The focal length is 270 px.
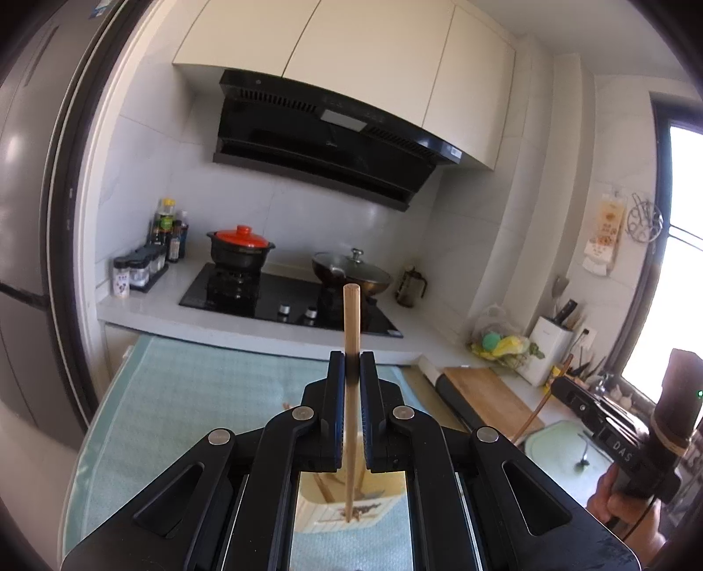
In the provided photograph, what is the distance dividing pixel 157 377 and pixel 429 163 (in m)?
1.18

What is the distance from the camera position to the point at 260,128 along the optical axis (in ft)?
2.69

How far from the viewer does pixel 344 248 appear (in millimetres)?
1265

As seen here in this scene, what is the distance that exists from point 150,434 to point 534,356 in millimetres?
1173

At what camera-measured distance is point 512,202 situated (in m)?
0.87

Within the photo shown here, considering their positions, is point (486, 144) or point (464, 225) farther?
point (464, 225)

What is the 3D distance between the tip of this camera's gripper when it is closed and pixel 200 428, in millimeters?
452

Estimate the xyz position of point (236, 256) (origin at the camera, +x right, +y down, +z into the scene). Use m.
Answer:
(-0.362, -0.113, 0.819)

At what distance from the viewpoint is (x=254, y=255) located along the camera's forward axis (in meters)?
0.85

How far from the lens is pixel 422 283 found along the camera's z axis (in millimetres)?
1263

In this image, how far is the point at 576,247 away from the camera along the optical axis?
32.79 inches

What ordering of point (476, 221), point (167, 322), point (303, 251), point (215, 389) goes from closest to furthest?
point (215, 389)
point (167, 322)
point (476, 221)
point (303, 251)

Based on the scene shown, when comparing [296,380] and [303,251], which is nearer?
[296,380]

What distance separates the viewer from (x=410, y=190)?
3.635 feet

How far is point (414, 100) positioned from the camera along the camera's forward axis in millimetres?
739

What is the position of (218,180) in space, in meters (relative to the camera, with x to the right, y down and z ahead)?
(-0.551, -0.467, 0.986)

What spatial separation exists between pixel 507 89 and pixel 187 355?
1.53 m

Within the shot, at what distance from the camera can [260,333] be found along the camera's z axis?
69.2 cm

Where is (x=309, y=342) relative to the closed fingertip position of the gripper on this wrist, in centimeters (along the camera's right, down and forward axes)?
(-10.9, 10.6, 60.5)

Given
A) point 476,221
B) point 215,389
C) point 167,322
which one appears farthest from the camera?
point 476,221

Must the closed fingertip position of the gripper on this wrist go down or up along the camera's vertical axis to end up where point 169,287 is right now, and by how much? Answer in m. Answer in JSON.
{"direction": "up", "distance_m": 0.048}

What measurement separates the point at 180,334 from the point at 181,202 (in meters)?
0.67

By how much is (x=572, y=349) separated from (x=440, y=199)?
93.6cm

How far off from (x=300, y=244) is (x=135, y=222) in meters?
0.72

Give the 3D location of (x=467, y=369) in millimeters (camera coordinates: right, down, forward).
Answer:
(379, 250, 786)

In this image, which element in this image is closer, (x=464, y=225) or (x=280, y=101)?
(x=280, y=101)

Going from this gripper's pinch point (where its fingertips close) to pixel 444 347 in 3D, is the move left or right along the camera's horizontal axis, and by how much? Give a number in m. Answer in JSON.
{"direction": "right", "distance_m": 0.358}
